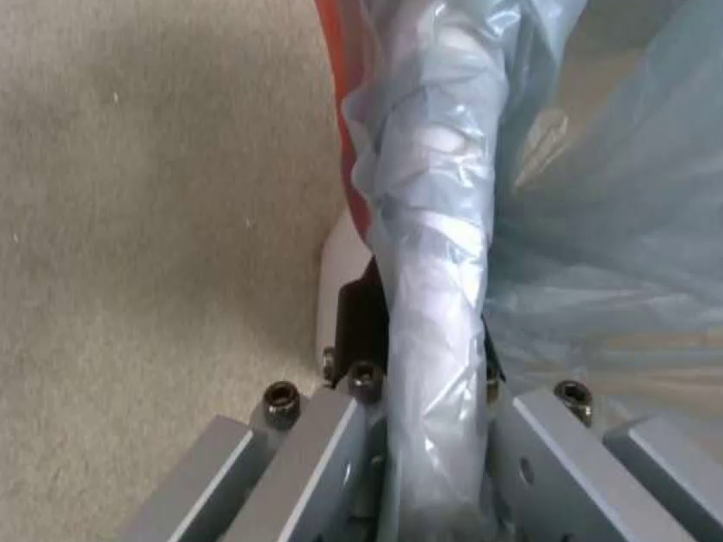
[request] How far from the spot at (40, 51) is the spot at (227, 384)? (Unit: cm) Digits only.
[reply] 20.7
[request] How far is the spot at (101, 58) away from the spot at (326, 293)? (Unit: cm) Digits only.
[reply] 19.7
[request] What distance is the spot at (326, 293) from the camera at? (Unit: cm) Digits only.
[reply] 31.8
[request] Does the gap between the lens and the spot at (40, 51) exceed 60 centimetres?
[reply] no
